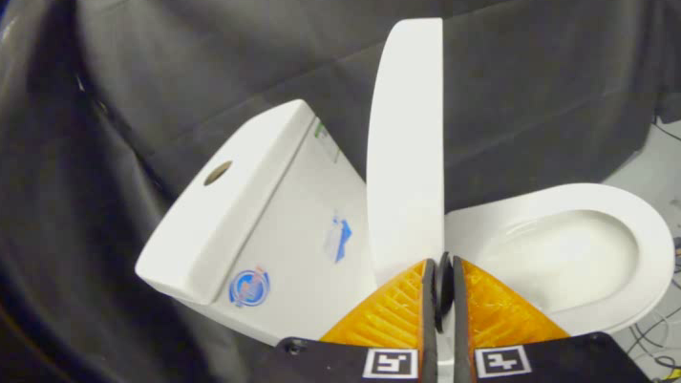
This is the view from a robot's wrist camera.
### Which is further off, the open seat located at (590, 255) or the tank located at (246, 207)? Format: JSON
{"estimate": "open seat"}

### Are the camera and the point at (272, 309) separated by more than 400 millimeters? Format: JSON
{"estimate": false}

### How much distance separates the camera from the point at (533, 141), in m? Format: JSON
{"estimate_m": 0.724}

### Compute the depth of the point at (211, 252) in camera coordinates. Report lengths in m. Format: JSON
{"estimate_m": 0.261}

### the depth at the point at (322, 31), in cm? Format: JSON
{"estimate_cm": 54.0}

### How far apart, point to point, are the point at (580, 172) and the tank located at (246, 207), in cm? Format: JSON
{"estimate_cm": 98.8}

